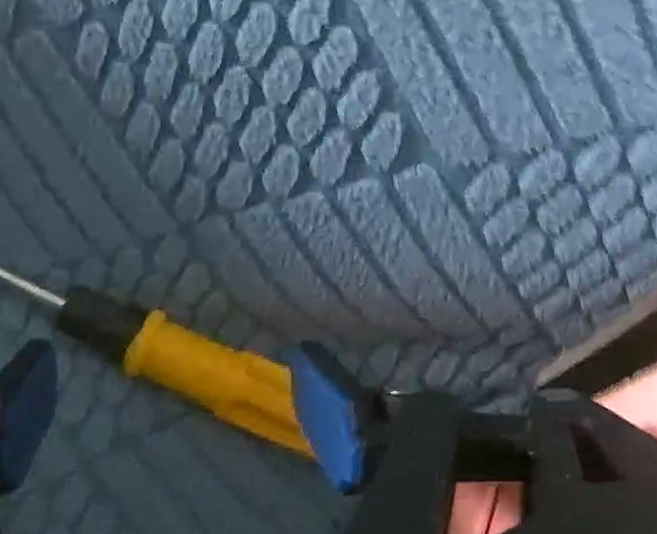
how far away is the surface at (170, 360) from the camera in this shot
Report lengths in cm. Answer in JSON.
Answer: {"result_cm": 15.5}
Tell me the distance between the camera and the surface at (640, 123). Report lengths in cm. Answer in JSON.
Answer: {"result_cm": 13.9}
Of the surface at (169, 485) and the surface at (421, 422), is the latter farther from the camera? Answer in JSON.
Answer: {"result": false}
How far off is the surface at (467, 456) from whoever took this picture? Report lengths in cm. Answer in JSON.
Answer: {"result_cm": 8.8}
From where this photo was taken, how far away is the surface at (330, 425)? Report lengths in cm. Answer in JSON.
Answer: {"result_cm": 9.9}
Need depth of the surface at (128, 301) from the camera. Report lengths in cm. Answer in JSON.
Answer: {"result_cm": 17.9}
